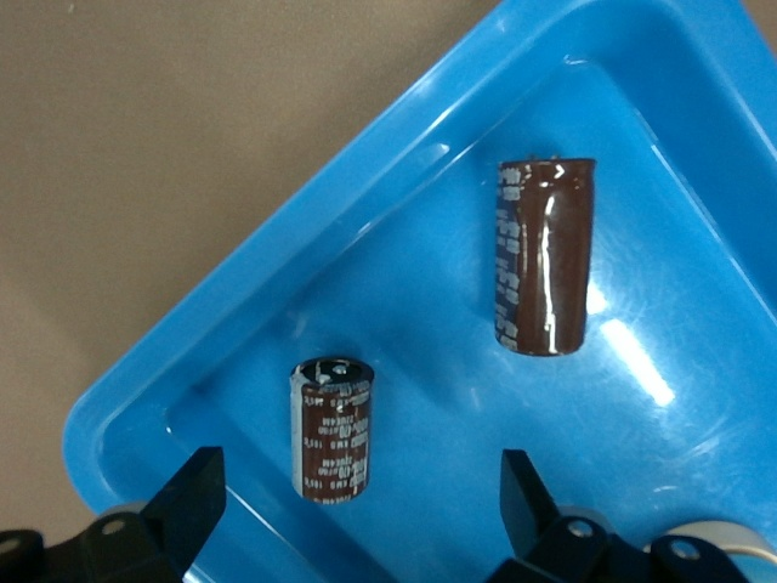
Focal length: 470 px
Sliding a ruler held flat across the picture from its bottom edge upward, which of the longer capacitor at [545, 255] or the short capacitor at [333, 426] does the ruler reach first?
the short capacitor
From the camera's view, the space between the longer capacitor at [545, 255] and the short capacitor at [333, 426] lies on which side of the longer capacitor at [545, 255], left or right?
left
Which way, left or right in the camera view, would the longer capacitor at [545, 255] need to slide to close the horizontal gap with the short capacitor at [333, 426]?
left
